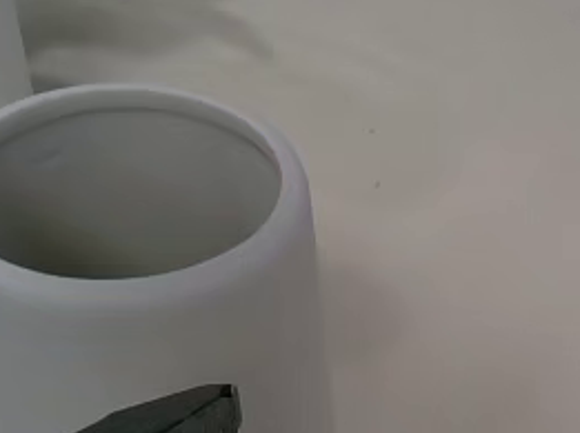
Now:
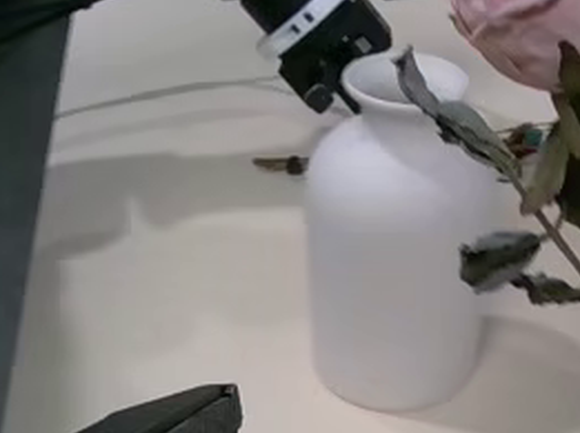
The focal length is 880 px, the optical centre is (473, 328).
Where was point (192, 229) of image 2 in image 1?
out of view
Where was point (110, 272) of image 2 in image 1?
out of view
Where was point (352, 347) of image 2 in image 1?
out of view
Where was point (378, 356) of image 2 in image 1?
out of view
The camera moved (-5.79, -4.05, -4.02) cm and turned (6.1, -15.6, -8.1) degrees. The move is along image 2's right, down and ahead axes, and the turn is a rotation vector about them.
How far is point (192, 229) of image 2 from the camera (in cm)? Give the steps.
Match in image 1: out of view, so can't triangulate
Depth by eye ~ 46.0 cm
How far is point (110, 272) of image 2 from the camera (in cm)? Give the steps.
Match in image 1: out of view, so can't triangulate
Depth by eye ~ 43.1 cm
